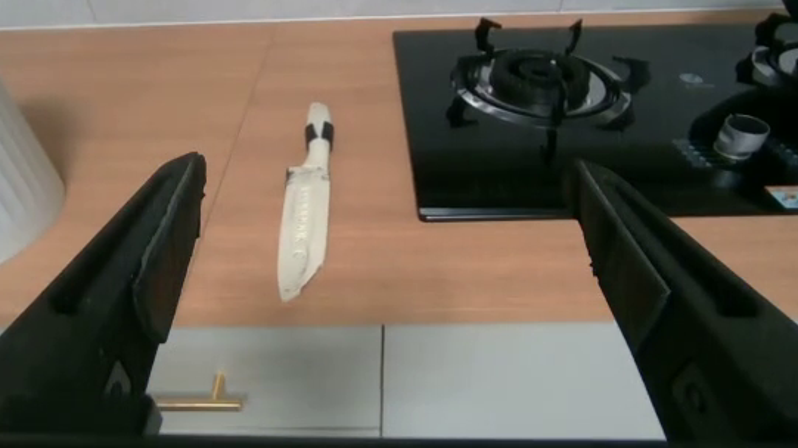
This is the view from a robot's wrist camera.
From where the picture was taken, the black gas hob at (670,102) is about 56.9 centimeters away.
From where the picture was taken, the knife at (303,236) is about 39.8 centimeters away.
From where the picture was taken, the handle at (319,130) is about 50.3 centimeters away.
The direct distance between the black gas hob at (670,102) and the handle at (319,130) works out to 42.2 centimeters.
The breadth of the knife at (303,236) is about 3.8 centimeters.
